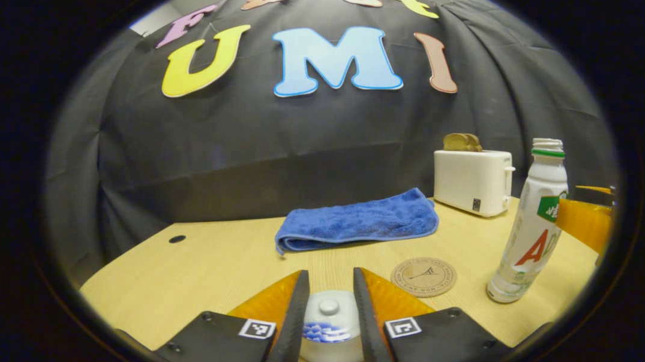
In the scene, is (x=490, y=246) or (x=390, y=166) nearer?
(x=490, y=246)

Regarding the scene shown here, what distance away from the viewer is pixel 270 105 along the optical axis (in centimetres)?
54.3

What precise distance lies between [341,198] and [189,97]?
0.68 m

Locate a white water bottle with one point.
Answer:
(531, 227)

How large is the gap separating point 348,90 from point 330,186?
0.35 metres

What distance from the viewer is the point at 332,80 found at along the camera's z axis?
1.736 ft

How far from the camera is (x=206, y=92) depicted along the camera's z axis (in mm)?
511

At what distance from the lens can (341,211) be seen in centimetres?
52.8

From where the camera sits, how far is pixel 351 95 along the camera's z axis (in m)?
0.54

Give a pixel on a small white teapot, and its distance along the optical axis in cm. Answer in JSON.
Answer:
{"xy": [332, 334], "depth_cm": 7.0}

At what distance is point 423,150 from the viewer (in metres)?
0.57

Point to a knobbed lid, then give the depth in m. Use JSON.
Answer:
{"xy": [329, 306], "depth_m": 0.088}

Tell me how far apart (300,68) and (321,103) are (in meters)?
0.16

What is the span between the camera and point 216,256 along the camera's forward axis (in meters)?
0.37

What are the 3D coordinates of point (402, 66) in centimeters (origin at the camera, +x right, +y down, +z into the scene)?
(26.0, -44.5, 50.3)

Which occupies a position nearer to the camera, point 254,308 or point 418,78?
point 254,308

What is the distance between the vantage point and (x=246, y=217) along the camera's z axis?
0.62 meters

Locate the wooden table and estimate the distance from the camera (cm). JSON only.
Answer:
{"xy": [195, 280], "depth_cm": 25.9}

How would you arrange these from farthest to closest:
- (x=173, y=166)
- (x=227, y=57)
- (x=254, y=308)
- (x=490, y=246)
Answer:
(x=173, y=166) → (x=227, y=57) → (x=490, y=246) → (x=254, y=308)

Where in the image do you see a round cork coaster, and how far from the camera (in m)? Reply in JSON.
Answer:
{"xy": [423, 276], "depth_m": 0.212}

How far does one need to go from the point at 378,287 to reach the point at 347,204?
1.675 ft

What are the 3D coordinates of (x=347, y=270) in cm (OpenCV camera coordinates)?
(4.0, 16.8, 28.8)

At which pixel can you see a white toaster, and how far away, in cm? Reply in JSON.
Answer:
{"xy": [473, 181], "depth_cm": 35.9}
